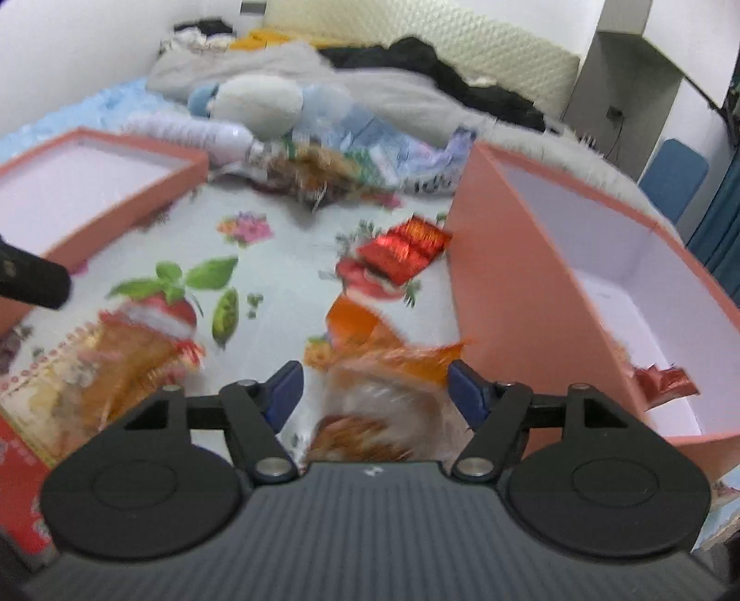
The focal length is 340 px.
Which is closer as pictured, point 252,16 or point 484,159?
point 484,159

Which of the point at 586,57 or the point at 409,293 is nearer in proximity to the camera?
the point at 409,293

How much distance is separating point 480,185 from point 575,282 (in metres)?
0.18

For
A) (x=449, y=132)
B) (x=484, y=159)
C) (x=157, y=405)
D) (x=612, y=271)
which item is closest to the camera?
(x=157, y=405)

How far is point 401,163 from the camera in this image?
47.4 cm

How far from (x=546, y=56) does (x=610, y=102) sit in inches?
20.86

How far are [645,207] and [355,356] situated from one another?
914 mm

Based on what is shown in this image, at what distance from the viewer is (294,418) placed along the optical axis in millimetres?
182

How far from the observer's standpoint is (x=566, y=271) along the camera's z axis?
14.2 cm

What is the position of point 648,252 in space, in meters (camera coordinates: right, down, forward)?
(0.387, -0.049, 0.372)

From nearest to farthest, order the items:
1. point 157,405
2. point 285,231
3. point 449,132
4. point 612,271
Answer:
point 157,405
point 285,231
point 612,271
point 449,132

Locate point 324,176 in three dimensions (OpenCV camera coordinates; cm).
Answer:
(-5.6, -11.9, 35.6)

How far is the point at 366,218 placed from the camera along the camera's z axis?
381 mm

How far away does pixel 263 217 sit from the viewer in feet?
1.10

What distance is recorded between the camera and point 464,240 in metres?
0.31

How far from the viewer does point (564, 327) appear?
0.14 metres

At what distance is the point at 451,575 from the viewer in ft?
0.11

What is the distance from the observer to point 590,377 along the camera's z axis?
0.11 meters

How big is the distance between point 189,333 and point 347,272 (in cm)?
14.8

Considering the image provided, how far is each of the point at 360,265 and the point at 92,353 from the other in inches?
9.16

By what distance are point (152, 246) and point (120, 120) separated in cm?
47.1

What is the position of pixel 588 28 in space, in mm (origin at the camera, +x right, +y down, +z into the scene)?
(1280, -1558, 1312)

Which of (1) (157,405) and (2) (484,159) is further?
(2) (484,159)
